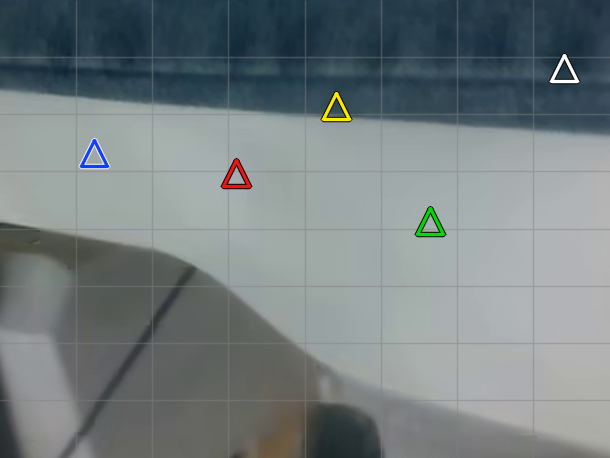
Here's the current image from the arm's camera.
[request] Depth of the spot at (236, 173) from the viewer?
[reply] 22.9 cm.
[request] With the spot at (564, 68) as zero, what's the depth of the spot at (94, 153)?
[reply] 8.5 cm.
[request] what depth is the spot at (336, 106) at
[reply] 19.9 cm.
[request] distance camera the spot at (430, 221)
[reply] 20.2 cm.
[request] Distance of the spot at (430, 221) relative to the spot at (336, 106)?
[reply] 2.8 cm.
